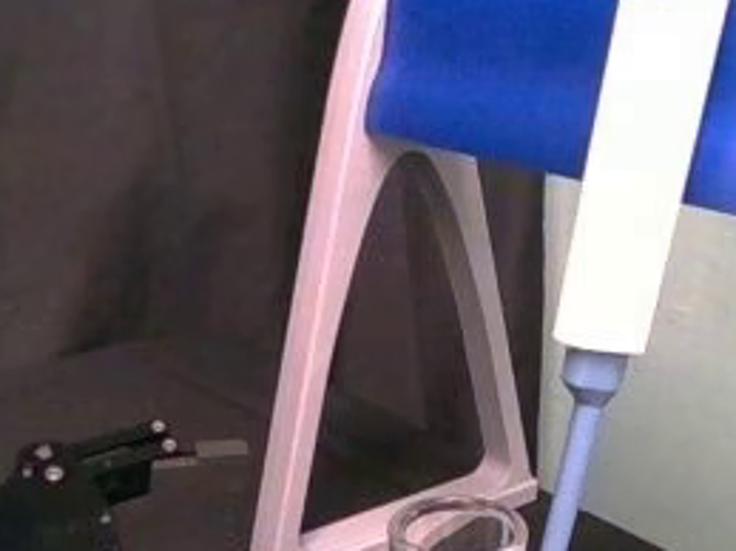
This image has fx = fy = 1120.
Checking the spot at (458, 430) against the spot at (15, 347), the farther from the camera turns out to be the spot at (458, 430).
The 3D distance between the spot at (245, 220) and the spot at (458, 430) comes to 269 millimeters.
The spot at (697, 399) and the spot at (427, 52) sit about 534 millimeters from each other.
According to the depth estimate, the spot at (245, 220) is 843 millimeters from the camera.
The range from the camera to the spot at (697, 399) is 882 millimeters.
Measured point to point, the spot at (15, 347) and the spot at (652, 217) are 553 millimeters apart.
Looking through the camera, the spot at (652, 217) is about 327 millimeters away.
